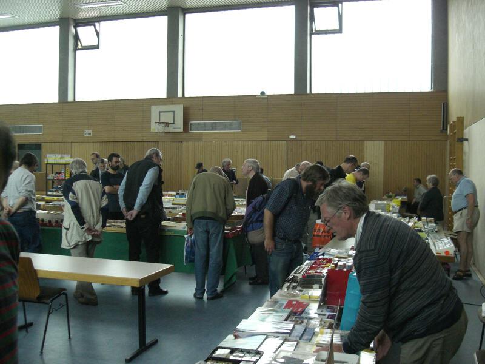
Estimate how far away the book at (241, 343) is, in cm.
267.0
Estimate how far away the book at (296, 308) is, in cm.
336.4
